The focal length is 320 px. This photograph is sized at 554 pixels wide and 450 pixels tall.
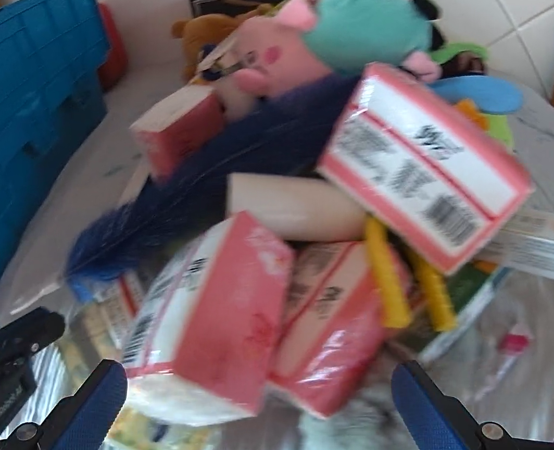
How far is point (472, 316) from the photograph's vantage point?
18.1 centimetres

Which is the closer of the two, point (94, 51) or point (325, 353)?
point (325, 353)

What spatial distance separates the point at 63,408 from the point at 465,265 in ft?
0.79

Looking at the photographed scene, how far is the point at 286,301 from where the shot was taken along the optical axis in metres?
0.19

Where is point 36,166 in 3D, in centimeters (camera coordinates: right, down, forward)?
(-33.8, -9.5, 35.8)

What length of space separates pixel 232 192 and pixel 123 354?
0.12 meters

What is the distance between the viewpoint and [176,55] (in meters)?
0.70

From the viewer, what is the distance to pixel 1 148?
27.3cm

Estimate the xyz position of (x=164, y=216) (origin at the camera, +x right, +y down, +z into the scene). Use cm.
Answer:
(-8.7, -0.8, 23.9)

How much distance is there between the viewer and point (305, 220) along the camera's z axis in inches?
8.25

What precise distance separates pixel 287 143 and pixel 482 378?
235mm

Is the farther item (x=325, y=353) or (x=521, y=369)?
(x=521, y=369)

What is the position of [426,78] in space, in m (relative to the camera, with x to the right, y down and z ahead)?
(0.117, -0.117, 0.214)

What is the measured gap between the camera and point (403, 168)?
17.0 cm

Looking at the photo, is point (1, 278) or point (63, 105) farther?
point (63, 105)

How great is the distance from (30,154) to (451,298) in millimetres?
496

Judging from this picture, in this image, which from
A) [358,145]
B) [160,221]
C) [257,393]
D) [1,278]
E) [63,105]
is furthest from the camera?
[63,105]

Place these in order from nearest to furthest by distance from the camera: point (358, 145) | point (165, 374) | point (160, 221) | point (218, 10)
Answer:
point (165, 374) < point (358, 145) < point (160, 221) < point (218, 10)

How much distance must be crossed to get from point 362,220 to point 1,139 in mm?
404

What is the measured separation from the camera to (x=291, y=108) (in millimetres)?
240

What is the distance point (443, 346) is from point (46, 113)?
1.683 ft

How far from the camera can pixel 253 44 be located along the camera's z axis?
0.27 metres

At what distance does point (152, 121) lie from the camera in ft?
0.87
